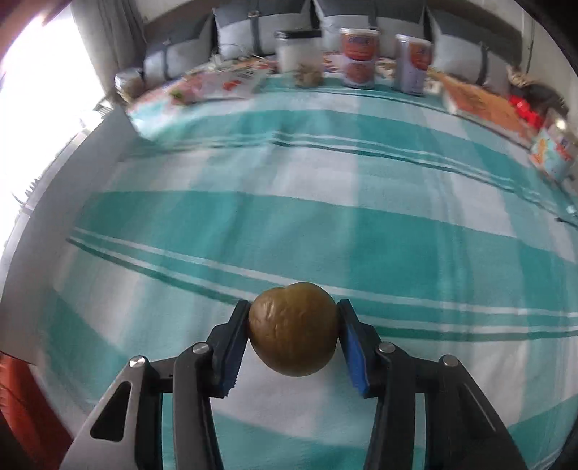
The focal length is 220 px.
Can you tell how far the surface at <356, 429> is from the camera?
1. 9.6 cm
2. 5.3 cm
1. 9.6 cm
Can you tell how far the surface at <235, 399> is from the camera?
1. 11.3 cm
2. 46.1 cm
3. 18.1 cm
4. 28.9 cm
1. 11.3 cm
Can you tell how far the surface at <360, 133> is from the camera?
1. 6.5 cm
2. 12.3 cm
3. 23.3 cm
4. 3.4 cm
3. 23.3 cm
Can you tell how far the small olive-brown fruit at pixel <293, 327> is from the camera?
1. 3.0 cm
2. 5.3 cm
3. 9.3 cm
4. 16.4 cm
3. 9.3 cm
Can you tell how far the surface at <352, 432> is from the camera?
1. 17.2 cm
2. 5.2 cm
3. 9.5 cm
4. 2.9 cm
3. 9.5 cm
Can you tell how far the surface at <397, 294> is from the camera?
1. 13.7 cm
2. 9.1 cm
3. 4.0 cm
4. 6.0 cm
1. 13.7 cm
